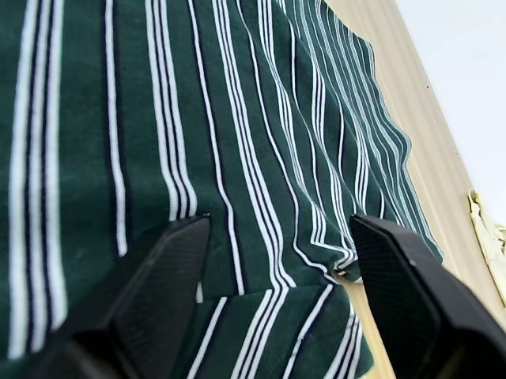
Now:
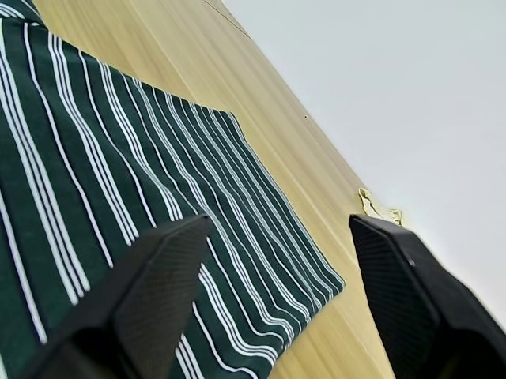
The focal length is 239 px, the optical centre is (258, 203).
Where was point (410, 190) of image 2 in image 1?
out of view
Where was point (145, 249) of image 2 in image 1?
on the gripper
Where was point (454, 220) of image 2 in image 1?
out of view
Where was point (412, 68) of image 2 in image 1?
out of view
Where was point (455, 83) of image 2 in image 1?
out of view
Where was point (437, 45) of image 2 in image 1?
out of view
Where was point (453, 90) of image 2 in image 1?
out of view
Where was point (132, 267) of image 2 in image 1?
on the gripper
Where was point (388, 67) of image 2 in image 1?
out of view
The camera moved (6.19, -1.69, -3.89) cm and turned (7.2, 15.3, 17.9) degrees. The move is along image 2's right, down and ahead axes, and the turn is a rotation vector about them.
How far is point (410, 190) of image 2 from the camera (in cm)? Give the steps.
In image 1: out of view, so can't triangulate
Estimated depth ≈ 63.0 cm
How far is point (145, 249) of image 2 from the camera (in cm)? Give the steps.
In image 1: it moves with the camera, so can't triangulate
Estimated depth ≈ 6.5 cm
